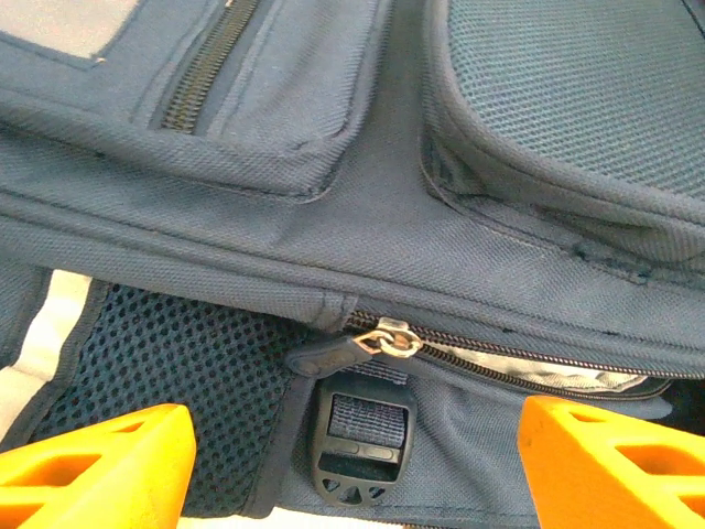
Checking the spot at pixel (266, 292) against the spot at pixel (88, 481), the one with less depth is the spot at pixel (88, 481).
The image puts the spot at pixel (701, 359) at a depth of 118 millimeters.
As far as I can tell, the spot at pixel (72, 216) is 92 millimeters from the camera.
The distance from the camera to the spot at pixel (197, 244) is 97 millimeters.
